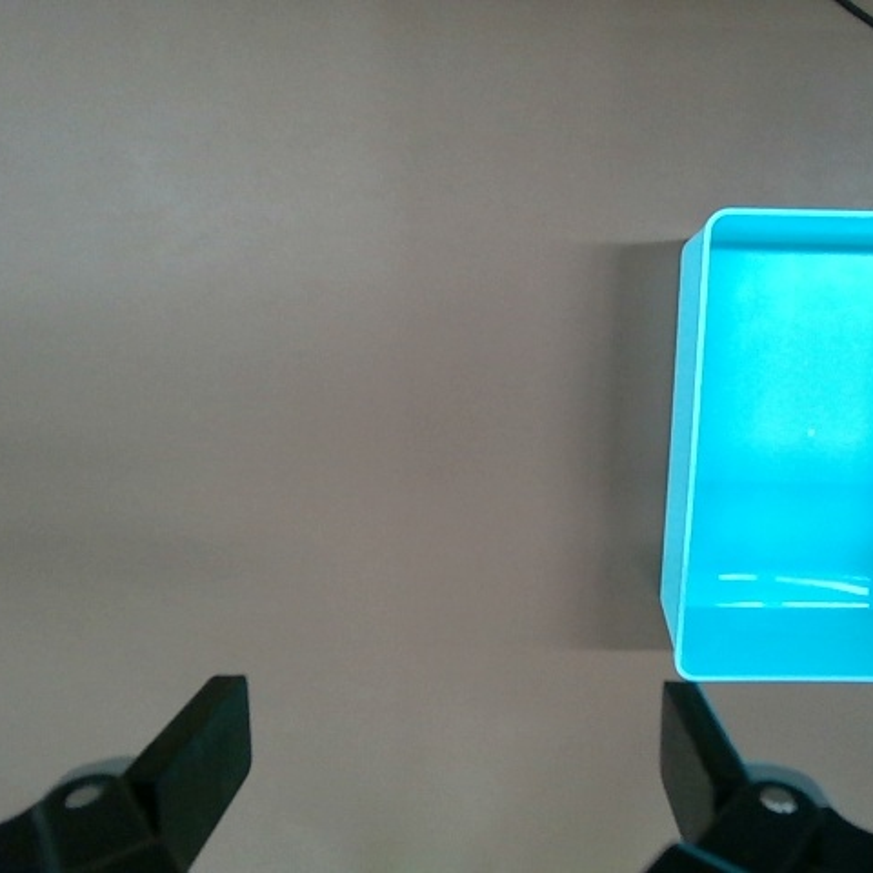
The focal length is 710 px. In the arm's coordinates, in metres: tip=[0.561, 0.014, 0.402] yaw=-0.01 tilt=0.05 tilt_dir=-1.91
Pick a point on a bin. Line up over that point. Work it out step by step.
Bin: pixel (677, 457)
Spot straight below the gripper: (498, 430)
Error right in the picture ≈ 0.134 m
Error up in the picture ≈ -0.016 m
Picture right, in the arm's axes = (cos(yaw), sin(yaw)) = (cos(-0.01), sin(-0.01)) = (1.000, -0.010)
Picture up, in the arm's axes = (-sin(yaw), cos(yaw)) = (0.010, 1.000)
Move = error right × picture right + error up × picture up = 0.134 × (1.000, -0.010) + (-0.016) × (0.010, 1.000) = (0.134, -0.017) m
New position = tip + move = (0.561, 0.014) + (0.134, -0.017) = (0.695, -0.003) m
Length of the move = √(0.134² + (-0.017)²) = 0.135 m
Already lined up (within 0.02 m)? 0.135 ≥ 0.02, so no
